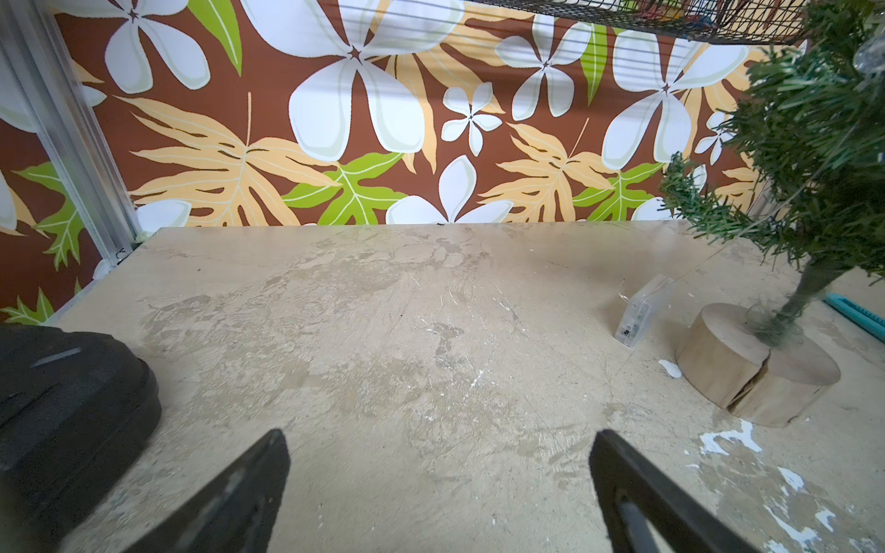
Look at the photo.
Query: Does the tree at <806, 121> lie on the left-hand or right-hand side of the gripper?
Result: right
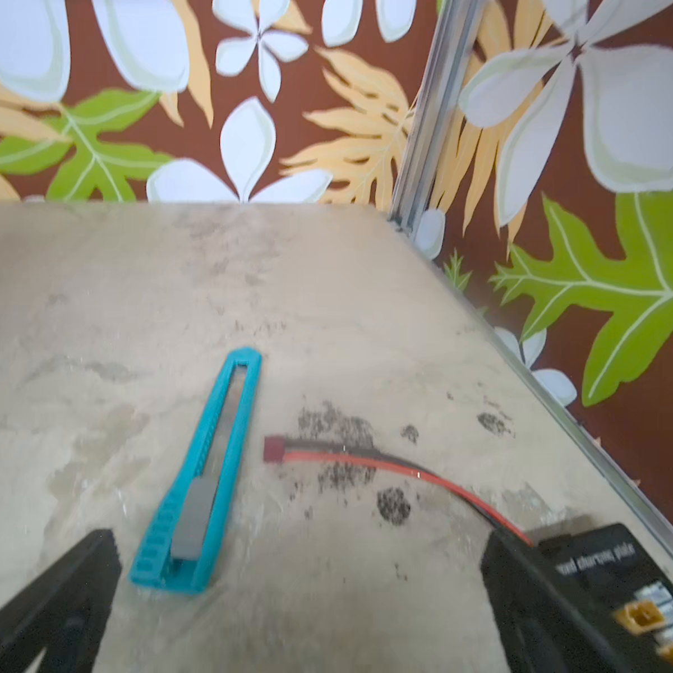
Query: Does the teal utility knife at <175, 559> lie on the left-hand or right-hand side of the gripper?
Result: left
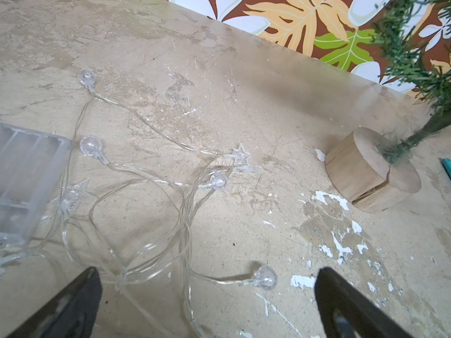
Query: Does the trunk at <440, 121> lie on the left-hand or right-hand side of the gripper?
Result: right
